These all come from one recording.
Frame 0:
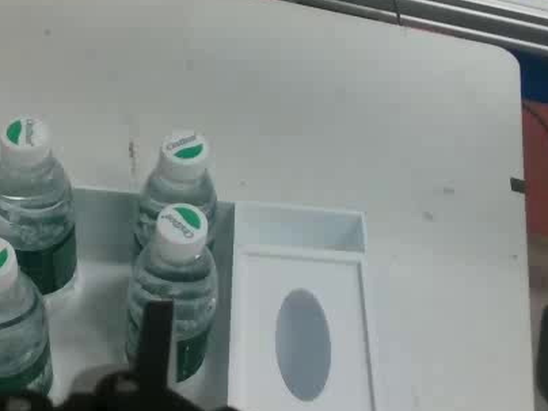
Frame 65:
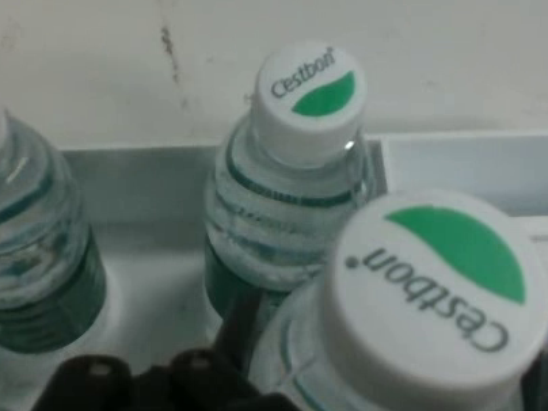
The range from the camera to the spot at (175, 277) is 40.3 cm.
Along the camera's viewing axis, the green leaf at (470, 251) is 13.5 cm out.
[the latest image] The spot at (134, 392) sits 13.7 cm from the camera.
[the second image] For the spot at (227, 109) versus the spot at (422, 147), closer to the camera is the spot at (422, 147).
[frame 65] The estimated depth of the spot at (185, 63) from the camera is 46.1 cm.
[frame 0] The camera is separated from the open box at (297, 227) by 67.7 cm.
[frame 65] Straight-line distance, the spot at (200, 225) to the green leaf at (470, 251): 28.8 cm.
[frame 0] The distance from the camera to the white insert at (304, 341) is 58.7 cm.
